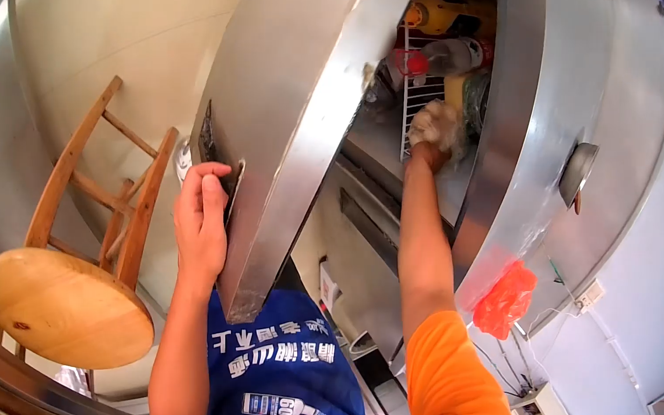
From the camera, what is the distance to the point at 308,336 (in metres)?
0.54

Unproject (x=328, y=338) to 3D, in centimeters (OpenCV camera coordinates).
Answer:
(-0.4, 30.1, 57.2)

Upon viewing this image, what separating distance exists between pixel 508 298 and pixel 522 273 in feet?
0.30

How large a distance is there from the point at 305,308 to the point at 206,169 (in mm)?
468

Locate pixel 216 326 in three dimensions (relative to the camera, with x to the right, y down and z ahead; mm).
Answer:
(-230, 240, 470)

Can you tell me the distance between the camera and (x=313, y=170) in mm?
220

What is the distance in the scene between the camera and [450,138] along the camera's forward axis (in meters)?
0.59

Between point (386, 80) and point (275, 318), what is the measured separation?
674 mm

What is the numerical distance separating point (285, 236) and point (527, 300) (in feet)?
2.92

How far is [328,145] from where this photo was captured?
8.39 inches

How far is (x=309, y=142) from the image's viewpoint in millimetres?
203

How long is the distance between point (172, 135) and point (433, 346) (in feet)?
2.71

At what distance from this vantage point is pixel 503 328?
70.4cm

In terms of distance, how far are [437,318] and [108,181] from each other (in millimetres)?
978

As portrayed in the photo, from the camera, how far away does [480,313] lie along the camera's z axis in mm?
745

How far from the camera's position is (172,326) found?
0.881 feet

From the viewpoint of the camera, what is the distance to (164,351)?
26.3 centimetres

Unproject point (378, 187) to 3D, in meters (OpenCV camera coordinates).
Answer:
(0.121, -0.051, 0.686)
